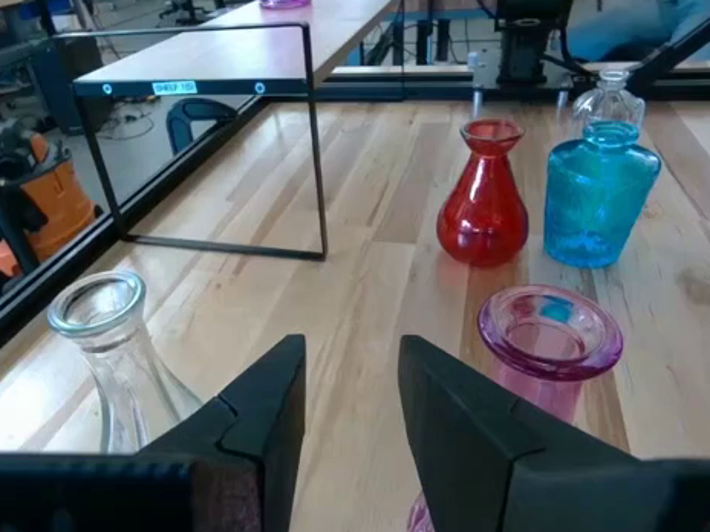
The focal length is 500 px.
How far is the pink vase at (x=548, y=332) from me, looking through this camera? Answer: I'd say 134 millimeters.
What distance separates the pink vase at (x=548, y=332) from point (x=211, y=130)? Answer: Straight line: 593 millimeters.
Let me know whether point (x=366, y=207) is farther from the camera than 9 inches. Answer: yes
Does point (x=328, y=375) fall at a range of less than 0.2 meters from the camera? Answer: no
